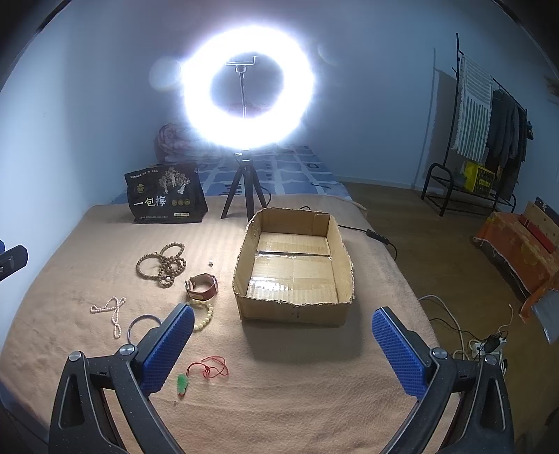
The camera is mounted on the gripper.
Query: Is the spot at pixel <116, 322> further away from the camera than the spot at pixel <179, 215>? Write 1 for yes and 0 for no.
Result: 0
Query: Find the depth of the empty cardboard box. In centimetres, please. Number only.
Result: 41.8
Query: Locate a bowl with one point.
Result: bowl not visible
